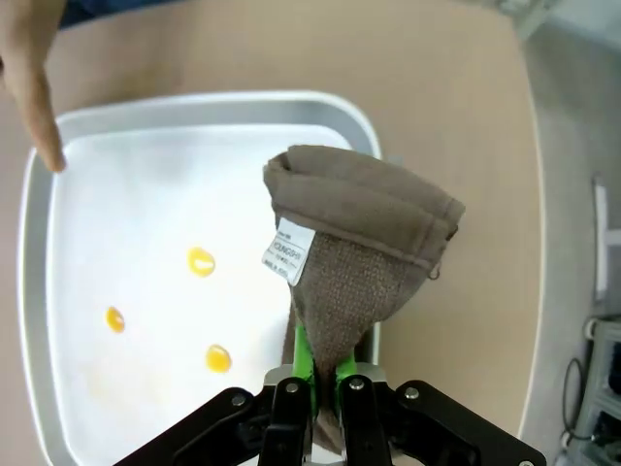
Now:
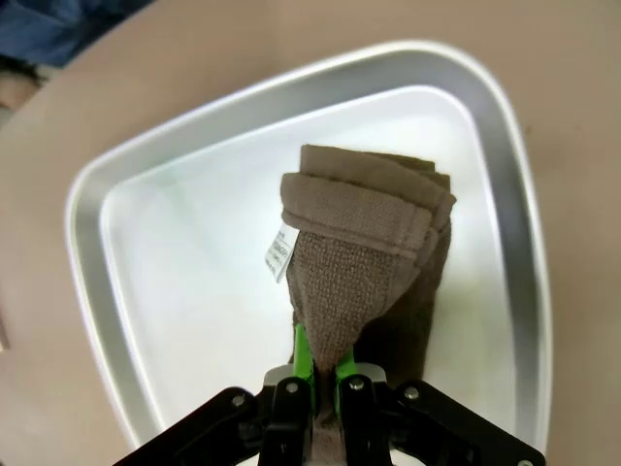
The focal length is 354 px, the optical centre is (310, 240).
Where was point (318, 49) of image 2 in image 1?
[263, 82]
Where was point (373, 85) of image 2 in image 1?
[291, 119]
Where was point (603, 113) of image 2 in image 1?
[467, 179]
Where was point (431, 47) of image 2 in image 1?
[340, 102]
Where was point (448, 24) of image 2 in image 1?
[363, 89]
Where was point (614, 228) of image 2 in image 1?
[455, 266]
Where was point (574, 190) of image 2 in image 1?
hidden
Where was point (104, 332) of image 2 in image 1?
[30, 256]
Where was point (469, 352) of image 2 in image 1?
hidden
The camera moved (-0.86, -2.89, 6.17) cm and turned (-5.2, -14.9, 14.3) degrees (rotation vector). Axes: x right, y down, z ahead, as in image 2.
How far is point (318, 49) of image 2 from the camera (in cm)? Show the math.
Same point in image 1: (263, 82)
Lens distortion: too large to triangulate
Depth ≈ 18.5 cm
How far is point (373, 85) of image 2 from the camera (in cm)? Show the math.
Same point in image 1: (291, 119)
Lens distortion: too large to triangulate
Depth ≈ 17.1 cm
